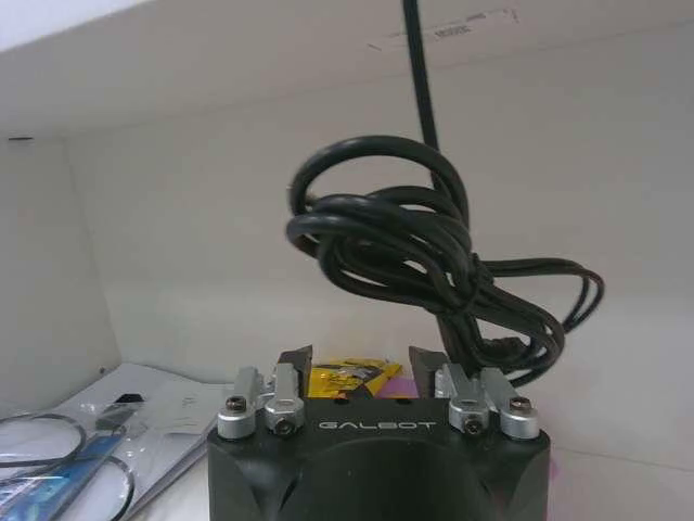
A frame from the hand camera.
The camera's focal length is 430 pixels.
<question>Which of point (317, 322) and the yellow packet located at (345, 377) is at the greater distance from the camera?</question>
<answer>point (317, 322)</answer>
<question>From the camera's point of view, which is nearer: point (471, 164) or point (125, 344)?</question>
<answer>point (471, 164)</answer>
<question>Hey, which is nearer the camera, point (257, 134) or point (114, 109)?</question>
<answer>point (114, 109)</answer>
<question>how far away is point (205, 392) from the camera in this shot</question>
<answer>about 48.5 centimeters</answer>
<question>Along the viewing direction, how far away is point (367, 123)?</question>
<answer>about 35.6 centimeters</answer>
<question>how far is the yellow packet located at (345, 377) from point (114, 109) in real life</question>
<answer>about 28.7 centimeters</answer>
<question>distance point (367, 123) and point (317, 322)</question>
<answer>about 20.1 centimeters</answer>
